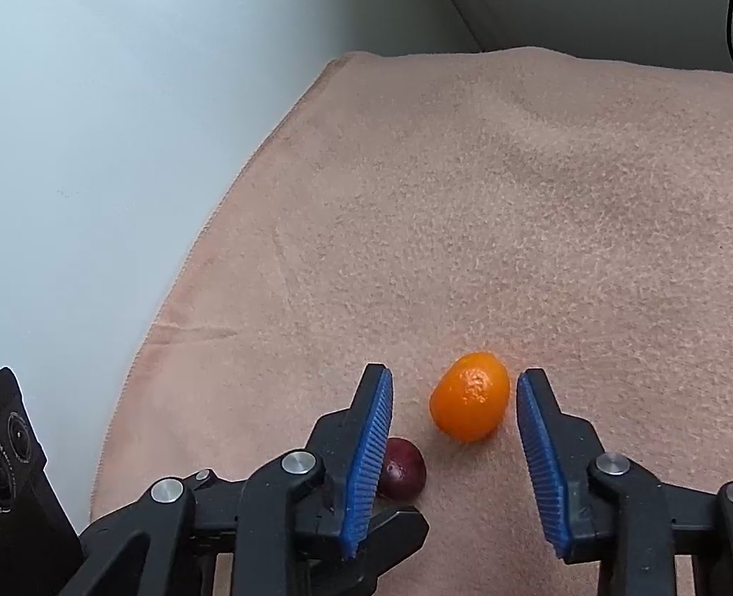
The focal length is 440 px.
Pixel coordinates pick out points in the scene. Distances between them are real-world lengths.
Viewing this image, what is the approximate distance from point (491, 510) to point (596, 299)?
77 millimetres

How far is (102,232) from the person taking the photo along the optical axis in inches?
9.93

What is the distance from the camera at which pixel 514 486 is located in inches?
4.92

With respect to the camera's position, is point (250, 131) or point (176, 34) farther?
point (250, 131)

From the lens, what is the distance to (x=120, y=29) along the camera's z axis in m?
0.208

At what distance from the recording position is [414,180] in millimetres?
203

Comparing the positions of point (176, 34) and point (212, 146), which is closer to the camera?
point (176, 34)

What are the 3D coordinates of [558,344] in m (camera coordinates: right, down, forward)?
(0.061, 0.016, 0.132)

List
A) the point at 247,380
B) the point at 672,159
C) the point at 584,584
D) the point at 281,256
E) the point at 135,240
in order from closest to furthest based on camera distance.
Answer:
1. the point at 584,584
2. the point at 672,159
3. the point at 247,380
4. the point at 281,256
5. the point at 135,240

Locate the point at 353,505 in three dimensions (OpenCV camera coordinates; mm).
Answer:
(-4, 39, 78)

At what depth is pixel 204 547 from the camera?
7.5 centimetres

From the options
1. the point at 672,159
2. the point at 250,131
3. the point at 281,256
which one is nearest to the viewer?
the point at 672,159

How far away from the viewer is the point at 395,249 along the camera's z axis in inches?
7.58

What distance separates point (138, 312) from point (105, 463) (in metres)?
0.127

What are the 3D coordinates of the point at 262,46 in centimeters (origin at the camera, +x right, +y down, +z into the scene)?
(-8.2, -17.6, 27.5)

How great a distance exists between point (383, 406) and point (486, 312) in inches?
2.40

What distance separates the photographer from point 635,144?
0.447ft

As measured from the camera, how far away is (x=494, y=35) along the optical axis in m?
0.366

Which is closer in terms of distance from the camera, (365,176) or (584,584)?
(584,584)

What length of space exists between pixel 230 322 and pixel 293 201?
80 millimetres

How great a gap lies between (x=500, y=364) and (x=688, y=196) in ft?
0.286

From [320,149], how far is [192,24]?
5.08 inches

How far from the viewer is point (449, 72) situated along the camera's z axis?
0.723ft
